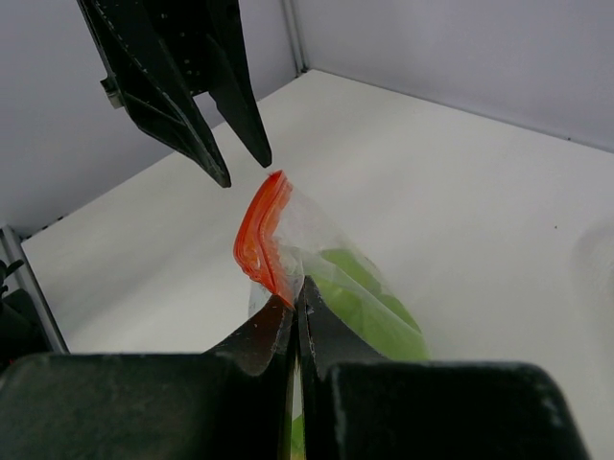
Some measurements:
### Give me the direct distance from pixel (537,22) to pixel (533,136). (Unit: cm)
They're about 15.9 cm apart.

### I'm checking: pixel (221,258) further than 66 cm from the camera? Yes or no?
No

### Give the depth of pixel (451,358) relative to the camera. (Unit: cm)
Estimated at 37.0 cm.

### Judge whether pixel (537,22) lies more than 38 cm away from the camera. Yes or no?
Yes

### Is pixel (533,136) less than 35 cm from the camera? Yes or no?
No

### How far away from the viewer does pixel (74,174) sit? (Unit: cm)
The depth is 71.9 cm.

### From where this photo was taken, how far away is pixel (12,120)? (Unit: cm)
61.8 cm.

